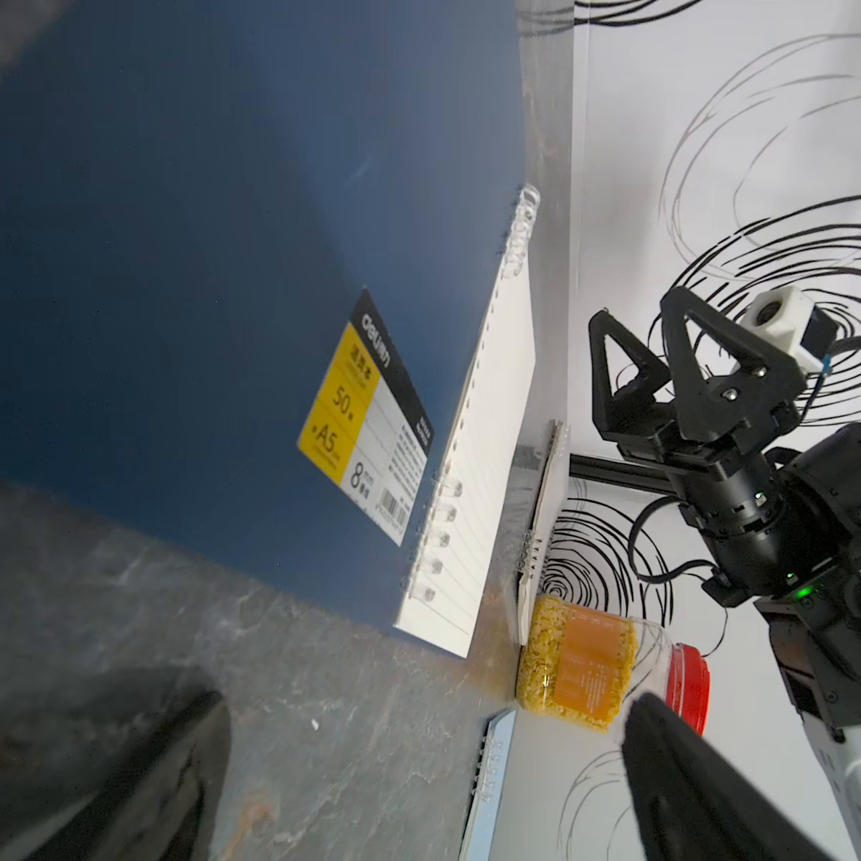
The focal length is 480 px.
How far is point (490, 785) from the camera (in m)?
0.47
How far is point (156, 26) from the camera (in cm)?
6.3
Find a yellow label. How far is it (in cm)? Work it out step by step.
Location: (332, 425)
Edges: (318, 466), (363, 344)
Apparent size = √((363 - 318)² + (466 - 344)²) = 130 px
True size ≈ 3.2 cm
Depth = focal length · true size / apparent size = 480 · 3.2 / 130 = 11.8 cm
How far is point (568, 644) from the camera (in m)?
0.56
